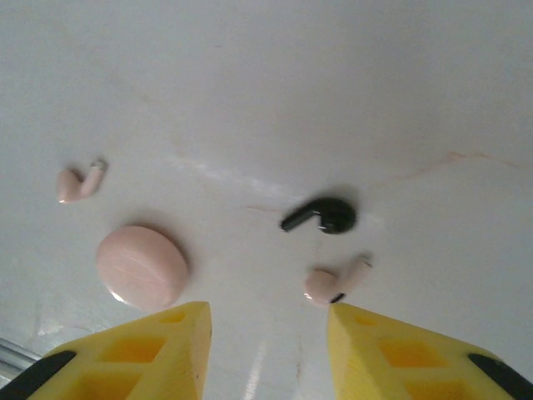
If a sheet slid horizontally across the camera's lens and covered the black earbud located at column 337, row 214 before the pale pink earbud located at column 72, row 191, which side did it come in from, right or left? right
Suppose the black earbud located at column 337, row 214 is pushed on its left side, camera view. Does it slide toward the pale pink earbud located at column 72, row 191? no
